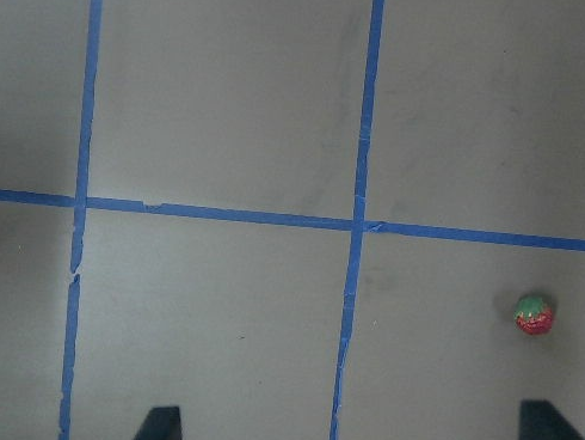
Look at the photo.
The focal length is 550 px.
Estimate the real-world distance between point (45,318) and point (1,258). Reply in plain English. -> Point (45,318) and point (1,258) are 65 millimetres apart.
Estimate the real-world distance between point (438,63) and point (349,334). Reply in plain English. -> Point (438,63) and point (349,334) are 249 millimetres apart.
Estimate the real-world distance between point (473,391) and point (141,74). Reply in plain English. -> Point (473,391) and point (141,74) are 405 millimetres apart.
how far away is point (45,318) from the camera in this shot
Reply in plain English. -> Point (45,318) has a depth from the camera of 493 millimetres.
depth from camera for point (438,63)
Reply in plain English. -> The camera is separated from point (438,63) by 478 millimetres.
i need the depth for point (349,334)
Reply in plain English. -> From the lens, point (349,334) is about 494 millimetres away.
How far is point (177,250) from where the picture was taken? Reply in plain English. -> In camera coordinates, point (177,250) has a depth of 489 millimetres.
